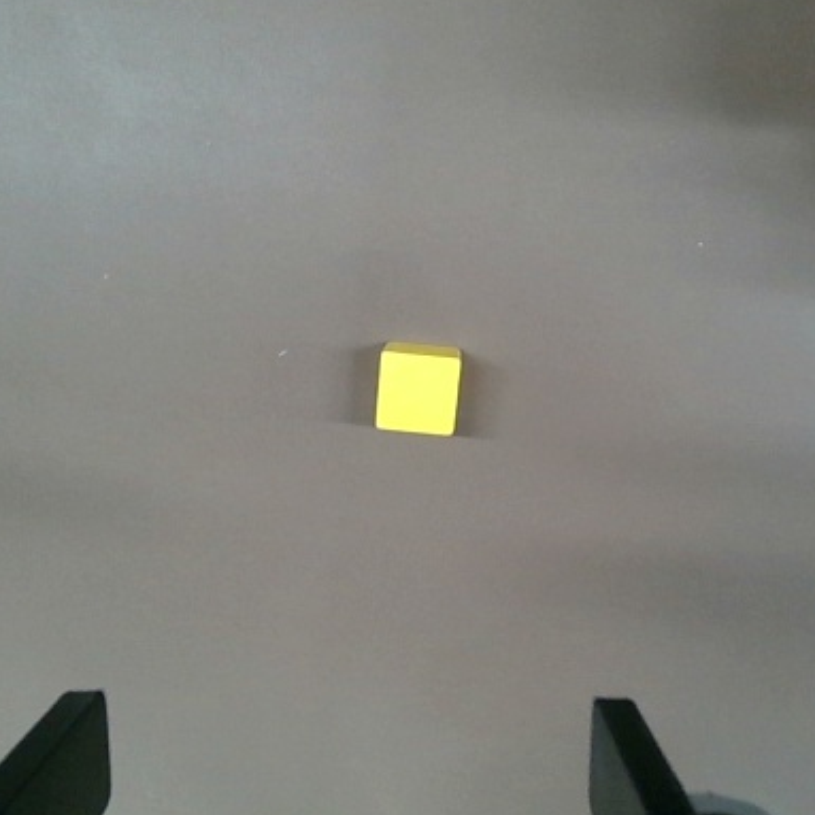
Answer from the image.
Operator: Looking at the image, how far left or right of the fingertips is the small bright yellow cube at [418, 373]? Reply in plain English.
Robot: That's 1.8 cm to the right.
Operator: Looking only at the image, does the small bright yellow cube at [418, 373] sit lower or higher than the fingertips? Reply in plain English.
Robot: The small bright yellow cube at [418, 373] is higher in the image.
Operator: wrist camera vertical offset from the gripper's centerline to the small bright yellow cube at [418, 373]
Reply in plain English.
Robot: Go 4.7 cm up.
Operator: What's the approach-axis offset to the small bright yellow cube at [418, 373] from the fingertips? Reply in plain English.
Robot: Something like 35.6 cm.
